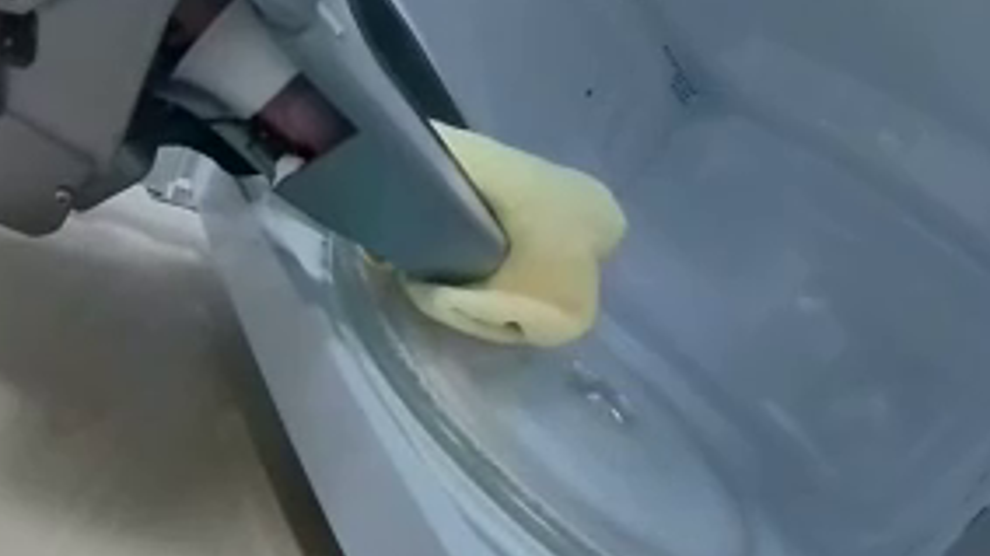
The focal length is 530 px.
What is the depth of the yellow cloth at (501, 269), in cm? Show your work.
True size ≈ 6.1 cm
Endpoints: (479, 337), (538, 158)
Apparent size = √((538 − 479)² + (337 − 158)²) = 188 px
Distance from the camera = focal length × true size / apparent size = 530 × 6.1 / 188 = 17.2 cm
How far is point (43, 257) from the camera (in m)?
0.164
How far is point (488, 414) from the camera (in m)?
0.149
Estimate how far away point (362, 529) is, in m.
0.114
